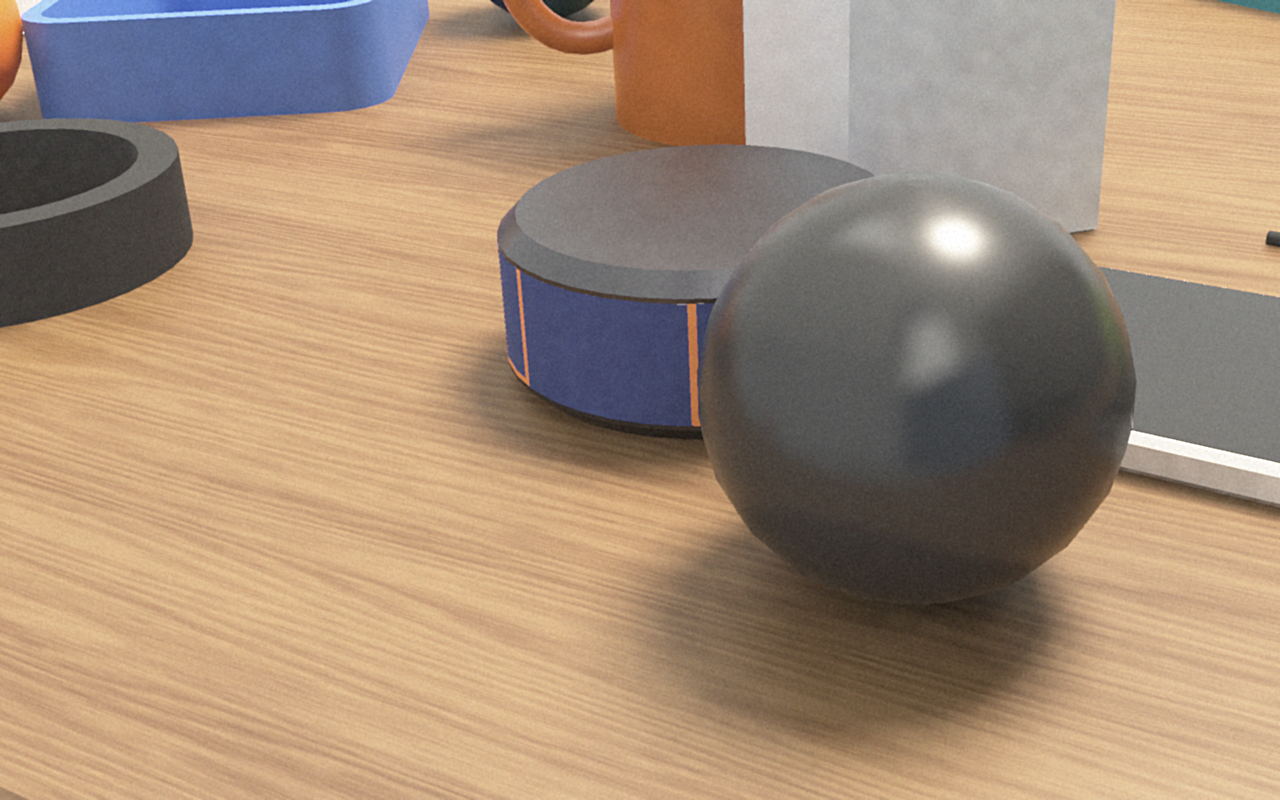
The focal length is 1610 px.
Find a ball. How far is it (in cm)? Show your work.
Location: (916, 388)
Endpoints: (704, 441), (1128, 335)
Size in the image = sqrt((1128 - 704)^2 + (441 - 335)^2) = 437 px
Actual size ≈ 6.4 cm
Depth = focal length * actual size / size in the image = 1610 * 6.4 / 437 = 23.6 cm
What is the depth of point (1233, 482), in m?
0.280
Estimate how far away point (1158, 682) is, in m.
0.236
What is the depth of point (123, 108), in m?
0.532
